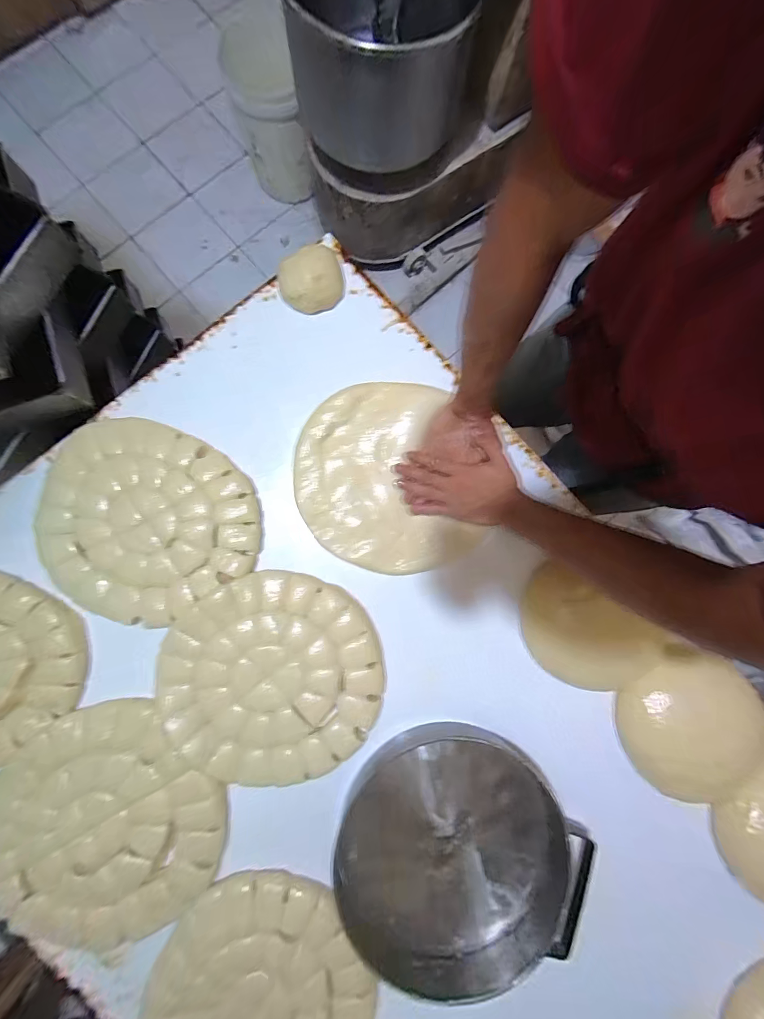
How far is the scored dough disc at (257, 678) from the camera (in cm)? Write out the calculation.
Edge pixels: (154, 678), (386, 678)
Real size: about 33.3 cm
Apparent size = 386 - 154 = 232 px
Focal length: about 360 px
Distance from the camera = focal length * real size / apparent size = 360 * 33.3 / 232 = 51.7 cm
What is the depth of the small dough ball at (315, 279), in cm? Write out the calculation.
Edge pixels: (311, 244), (311, 315)
Real size: about 11.5 cm
Apparent size = 315 - 244 = 71 px
Distance from the camera = focal length * real size / apparent size = 360 * 11.5 / 71 = 58.3 cm
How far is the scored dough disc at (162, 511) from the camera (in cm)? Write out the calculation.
Edge pixels: (34, 523), (262, 523)
Real size: about 33.6 cm
Apparent size = 262 - 34 = 228 px
Distance from the camera = focal length * real size / apparent size = 360 * 33.6 / 228 = 53.1 cm
